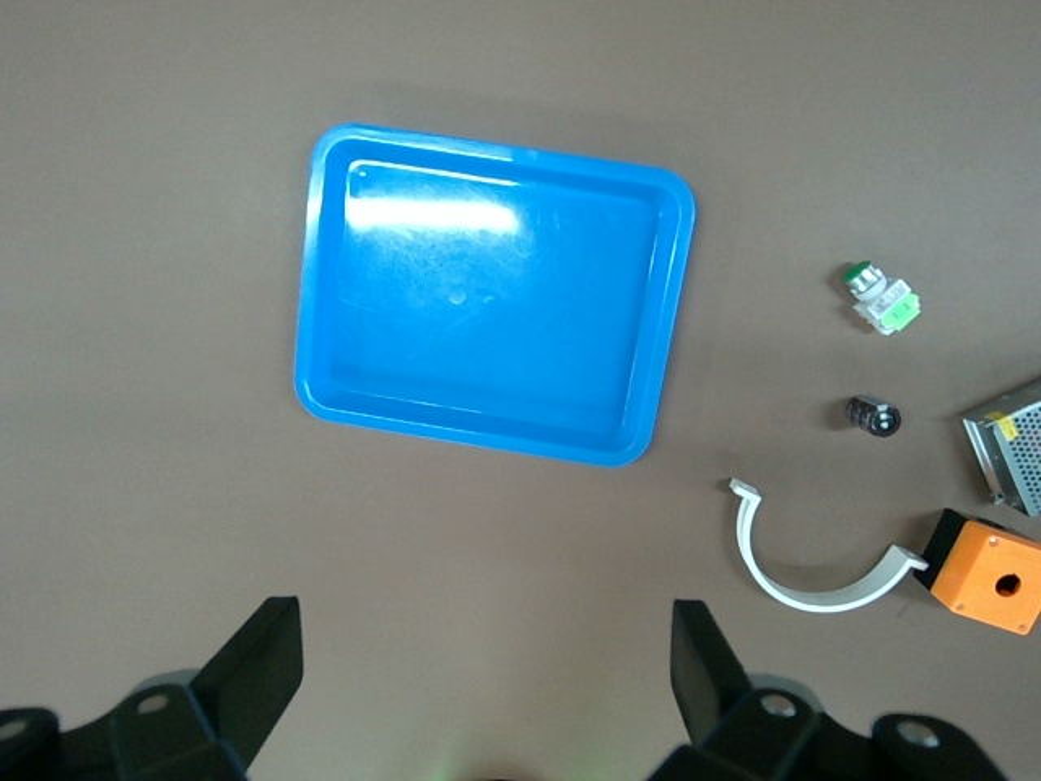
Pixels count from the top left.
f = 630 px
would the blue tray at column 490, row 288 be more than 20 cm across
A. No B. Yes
B.
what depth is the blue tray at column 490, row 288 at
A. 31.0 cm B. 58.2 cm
B.
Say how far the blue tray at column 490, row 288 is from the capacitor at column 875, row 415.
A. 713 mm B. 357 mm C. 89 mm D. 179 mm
B.
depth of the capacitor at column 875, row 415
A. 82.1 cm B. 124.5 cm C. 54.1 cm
C.
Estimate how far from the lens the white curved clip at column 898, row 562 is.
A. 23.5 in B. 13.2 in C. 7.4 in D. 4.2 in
A.
